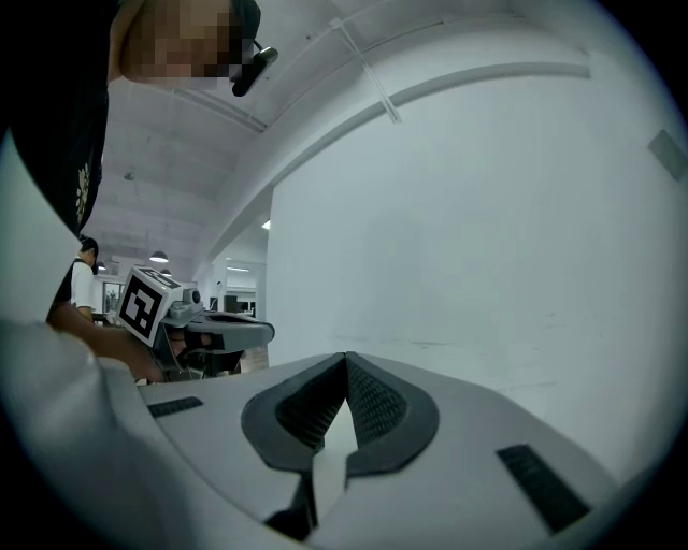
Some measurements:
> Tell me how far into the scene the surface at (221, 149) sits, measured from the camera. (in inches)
78.8 in
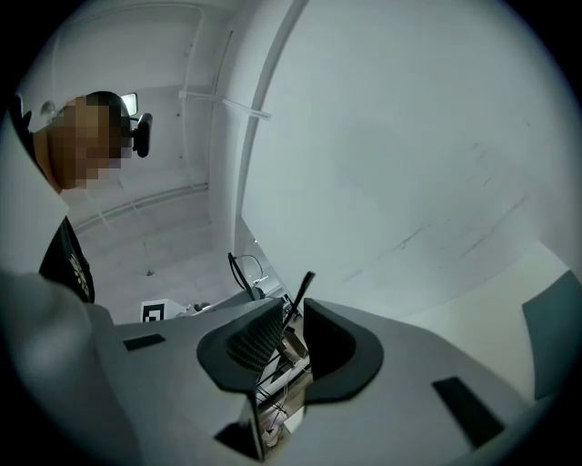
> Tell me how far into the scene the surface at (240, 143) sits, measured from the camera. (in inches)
36.7 in
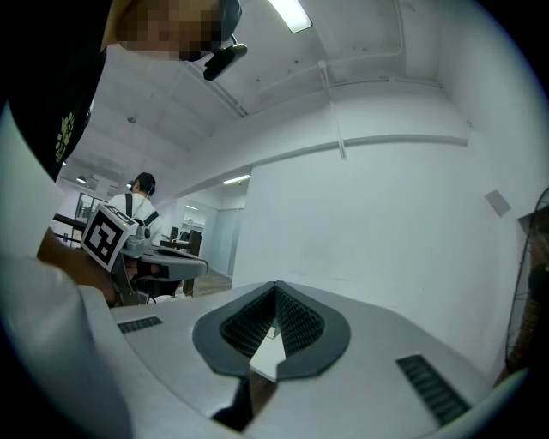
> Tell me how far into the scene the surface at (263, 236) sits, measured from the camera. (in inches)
47.0 in
